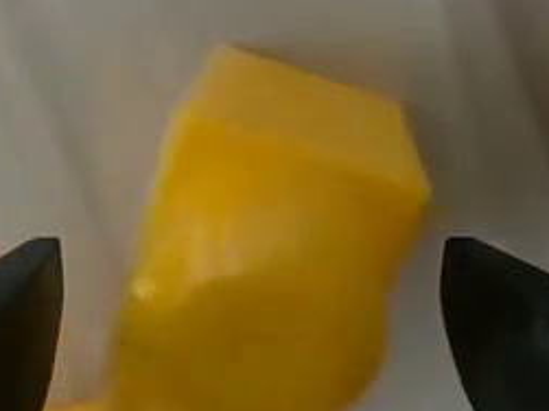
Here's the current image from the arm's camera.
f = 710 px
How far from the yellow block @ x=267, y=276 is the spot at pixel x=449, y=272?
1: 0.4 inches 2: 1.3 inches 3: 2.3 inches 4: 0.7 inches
2
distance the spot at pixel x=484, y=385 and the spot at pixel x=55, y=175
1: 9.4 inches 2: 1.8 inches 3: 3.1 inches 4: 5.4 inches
3
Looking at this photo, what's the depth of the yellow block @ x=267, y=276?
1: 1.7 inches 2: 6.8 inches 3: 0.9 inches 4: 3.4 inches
4
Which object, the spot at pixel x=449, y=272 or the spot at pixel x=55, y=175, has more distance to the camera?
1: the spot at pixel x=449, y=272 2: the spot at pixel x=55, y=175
2
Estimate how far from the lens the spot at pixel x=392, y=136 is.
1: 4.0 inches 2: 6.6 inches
1
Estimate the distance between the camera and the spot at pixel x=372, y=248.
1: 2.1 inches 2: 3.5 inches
2
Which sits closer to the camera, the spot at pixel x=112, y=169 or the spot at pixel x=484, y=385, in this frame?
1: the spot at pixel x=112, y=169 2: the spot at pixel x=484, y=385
2
